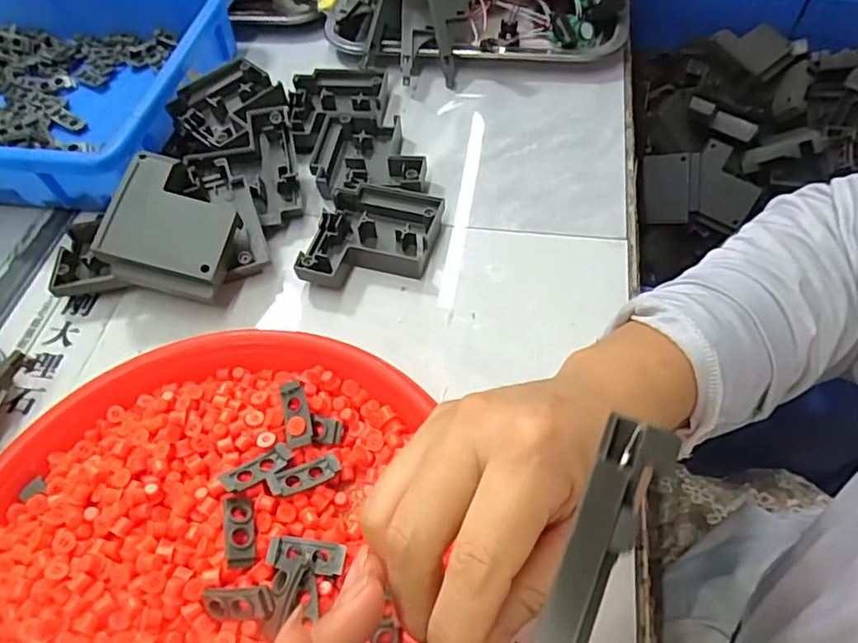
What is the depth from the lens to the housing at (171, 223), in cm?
36.9
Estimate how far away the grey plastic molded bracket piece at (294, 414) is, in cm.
30.5
